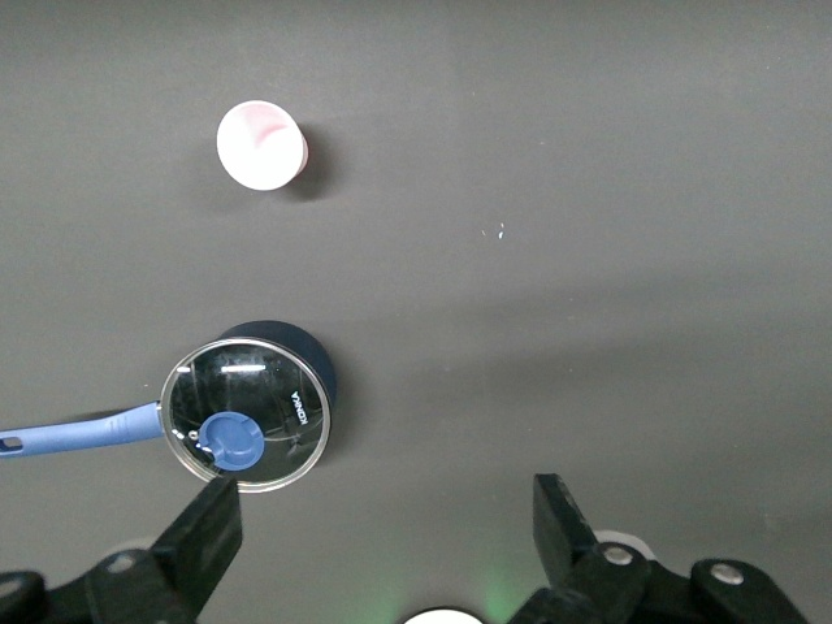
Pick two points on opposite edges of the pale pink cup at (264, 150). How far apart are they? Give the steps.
Real size ≈ 8.0 cm
Edge pixels: (232, 108), (288, 183)
Size in the image = √((288 - 232)² + (183 - 108)²) = 94 px
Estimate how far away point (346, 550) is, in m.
0.65
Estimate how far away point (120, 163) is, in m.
0.53
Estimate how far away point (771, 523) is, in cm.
65.8
